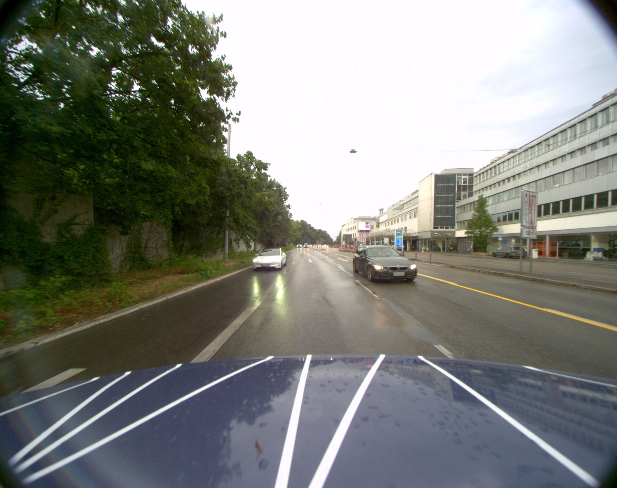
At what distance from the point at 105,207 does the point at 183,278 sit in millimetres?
5298

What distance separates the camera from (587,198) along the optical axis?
26.1 metres

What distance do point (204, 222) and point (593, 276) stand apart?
22375 millimetres

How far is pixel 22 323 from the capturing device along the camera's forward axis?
429 centimetres

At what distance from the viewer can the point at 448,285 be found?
8265 mm

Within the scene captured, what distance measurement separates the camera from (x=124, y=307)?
5948 mm

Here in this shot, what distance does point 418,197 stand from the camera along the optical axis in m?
61.6

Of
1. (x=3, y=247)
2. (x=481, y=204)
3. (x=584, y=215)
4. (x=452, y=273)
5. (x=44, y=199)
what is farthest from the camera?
(x=481, y=204)

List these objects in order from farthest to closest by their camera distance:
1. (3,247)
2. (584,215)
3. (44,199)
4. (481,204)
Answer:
(481,204), (584,215), (44,199), (3,247)

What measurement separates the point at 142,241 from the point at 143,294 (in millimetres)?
5597

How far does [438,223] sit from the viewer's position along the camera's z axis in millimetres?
52148

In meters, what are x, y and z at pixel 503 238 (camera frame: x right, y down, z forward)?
(35.18, -1.50, 39.28)

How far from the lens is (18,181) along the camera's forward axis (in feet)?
17.7

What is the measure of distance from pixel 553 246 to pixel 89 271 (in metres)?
49.6

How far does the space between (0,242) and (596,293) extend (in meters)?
17.0

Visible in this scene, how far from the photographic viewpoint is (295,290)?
8.04 meters

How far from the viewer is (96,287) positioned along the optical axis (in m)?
7.33

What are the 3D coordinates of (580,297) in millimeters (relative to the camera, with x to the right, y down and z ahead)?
(8010, 1498, 6405)

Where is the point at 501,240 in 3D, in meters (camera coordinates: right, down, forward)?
(34.81, -1.00, 39.24)

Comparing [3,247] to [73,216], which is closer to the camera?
[3,247]

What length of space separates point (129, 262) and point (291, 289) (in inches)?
337

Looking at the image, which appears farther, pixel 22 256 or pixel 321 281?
pixel 321 281

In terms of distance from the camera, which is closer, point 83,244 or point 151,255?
point 83,244
